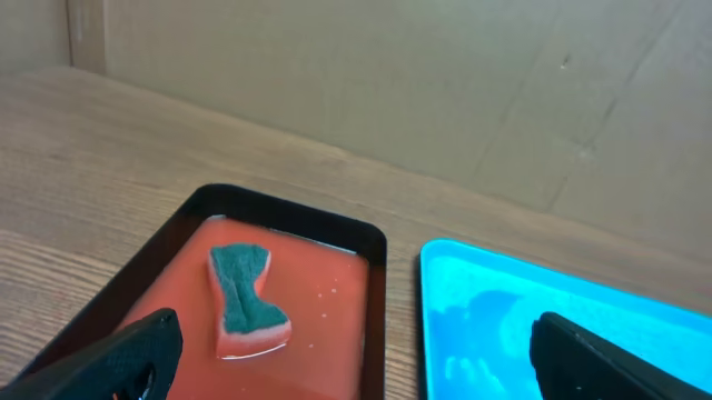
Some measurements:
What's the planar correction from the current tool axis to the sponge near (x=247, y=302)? The gripper should go 7.9 cm to the left and 10.9 cm down.
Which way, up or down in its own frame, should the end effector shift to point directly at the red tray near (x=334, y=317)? Move down.
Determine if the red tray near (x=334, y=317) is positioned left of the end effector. Yes
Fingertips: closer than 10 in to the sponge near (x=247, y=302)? Yes
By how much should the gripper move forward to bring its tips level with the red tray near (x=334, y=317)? The red tray near (x=334, y=317) is 15.8 cm ahead.
